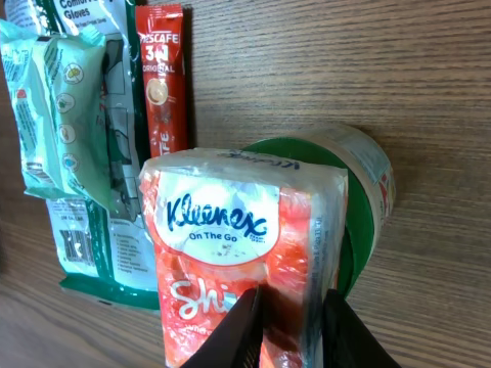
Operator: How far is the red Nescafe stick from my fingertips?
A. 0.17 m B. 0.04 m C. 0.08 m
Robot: A. 0.17 m
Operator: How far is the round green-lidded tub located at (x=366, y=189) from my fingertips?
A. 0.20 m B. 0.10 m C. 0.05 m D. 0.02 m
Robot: C. 0.05 m
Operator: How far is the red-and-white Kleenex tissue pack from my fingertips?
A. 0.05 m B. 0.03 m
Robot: B. 0.03 m
